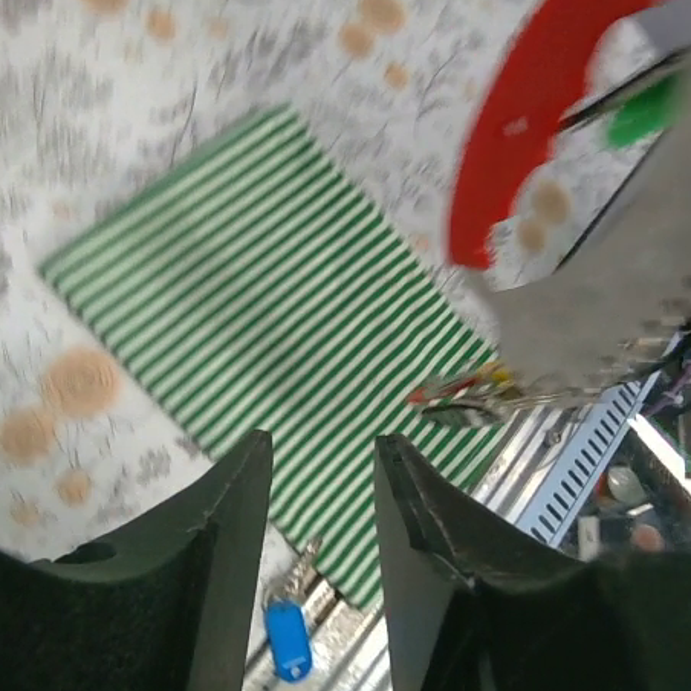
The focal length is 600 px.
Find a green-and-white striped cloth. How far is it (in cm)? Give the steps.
Pixel: (249, 286)
Edge pixels: (199, 441), (408, 250)
Apparent size = sqrt((408 - 199)^2 + (441 - 250)^2) = 283 px
Real size: about 18.7 cm
Distance = focal length * real size / apparent size = 600 * 18.7 / 283 = 39.6 cm
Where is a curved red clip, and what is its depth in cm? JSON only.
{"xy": [541, 78], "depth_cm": 16.6}
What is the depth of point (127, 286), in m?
0.35
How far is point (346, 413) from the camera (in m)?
0.38
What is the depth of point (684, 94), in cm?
13.1
